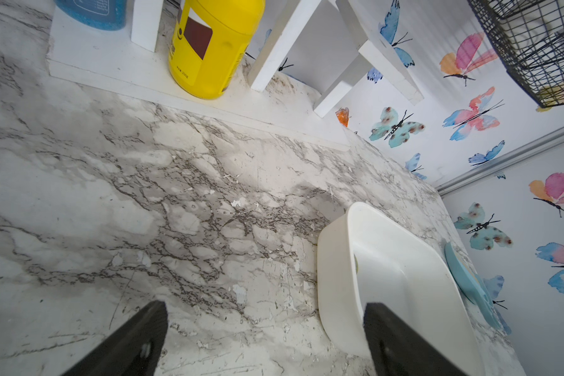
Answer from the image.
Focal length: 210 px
Q: Based on this wrist cam shot, is the yellow bottle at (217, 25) left of where the TCP is now?
A) Yes B) No
A: A) Yes
Q: Would a 40 cm advance of the TCP along its approach vector fall short of the yellow bottle?
A) Yes B) No
A: B) No
Q: wrist cam says up or down from the gripper axis for the yellow bottle?
A) up B) down
A: A) up
